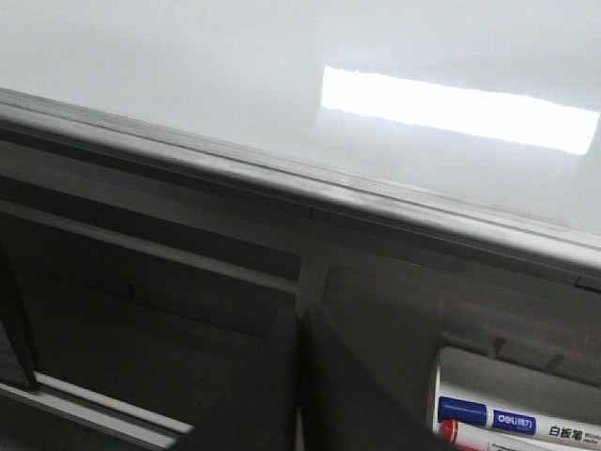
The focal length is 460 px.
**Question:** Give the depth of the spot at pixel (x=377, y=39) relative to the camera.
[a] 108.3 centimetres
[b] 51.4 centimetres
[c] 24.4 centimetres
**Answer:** [c]

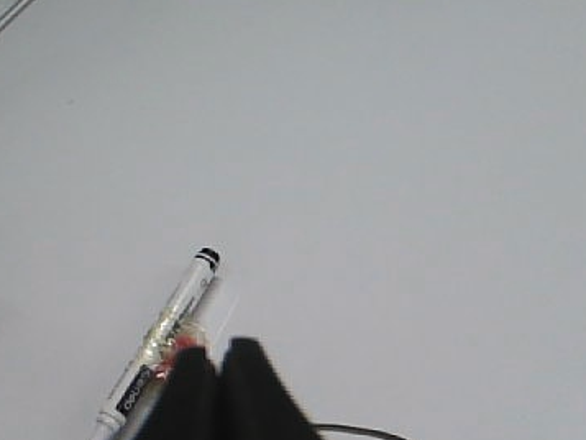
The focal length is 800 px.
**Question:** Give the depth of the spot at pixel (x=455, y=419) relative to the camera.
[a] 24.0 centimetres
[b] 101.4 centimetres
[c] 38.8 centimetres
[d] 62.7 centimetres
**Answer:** [c]

